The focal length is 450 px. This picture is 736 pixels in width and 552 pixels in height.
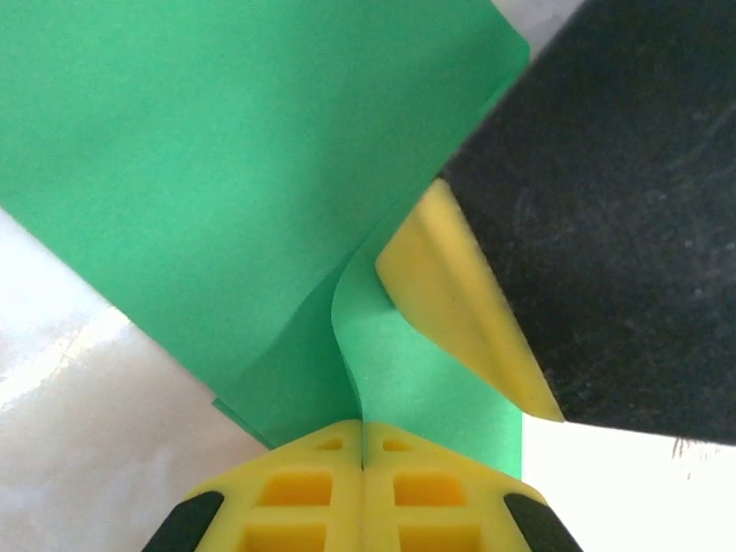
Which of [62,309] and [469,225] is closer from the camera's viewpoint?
[469,225]

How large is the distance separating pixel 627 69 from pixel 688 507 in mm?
139

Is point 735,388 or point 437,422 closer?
point 735,388

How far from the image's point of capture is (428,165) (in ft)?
0.311

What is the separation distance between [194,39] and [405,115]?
0.137 ft

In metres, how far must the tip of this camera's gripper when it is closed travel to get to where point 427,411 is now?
0.015

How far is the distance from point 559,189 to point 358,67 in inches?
2.41

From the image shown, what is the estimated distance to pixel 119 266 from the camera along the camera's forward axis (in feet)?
0.260

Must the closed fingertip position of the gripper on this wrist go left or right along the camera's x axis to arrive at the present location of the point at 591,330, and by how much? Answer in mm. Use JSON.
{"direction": "right", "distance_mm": 23}

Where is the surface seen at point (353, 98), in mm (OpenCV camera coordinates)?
(-1, -36, 89)

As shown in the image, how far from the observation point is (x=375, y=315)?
9.3 centimetres

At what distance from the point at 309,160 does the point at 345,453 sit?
0.177 feet

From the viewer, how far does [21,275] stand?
0.247 ft

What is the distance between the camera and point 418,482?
71 mm

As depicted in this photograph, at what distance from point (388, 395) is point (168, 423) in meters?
0.043

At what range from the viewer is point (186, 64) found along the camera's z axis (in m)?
0.079

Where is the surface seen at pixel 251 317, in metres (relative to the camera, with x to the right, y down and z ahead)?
(-0.021, 0.007, 0.086)

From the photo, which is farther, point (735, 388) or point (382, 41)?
point (382, 41)

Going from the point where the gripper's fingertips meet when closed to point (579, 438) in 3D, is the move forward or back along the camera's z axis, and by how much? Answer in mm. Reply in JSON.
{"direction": "forward", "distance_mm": 18}

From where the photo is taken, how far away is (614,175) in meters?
0.039

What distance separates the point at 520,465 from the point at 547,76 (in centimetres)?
9.3

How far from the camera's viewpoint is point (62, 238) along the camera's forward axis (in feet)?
0.250

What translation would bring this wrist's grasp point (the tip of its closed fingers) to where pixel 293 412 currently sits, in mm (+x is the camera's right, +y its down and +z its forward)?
(-14, -8, -4)

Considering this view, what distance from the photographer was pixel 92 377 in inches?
3.14

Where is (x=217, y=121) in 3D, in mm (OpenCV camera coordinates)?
(-26, -29, 82)

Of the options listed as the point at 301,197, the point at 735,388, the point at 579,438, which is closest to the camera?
the point at 735,388

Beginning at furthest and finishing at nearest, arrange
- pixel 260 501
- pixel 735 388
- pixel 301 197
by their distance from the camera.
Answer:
pixel 301 197 > pixel 260 501 > pixel 735 388
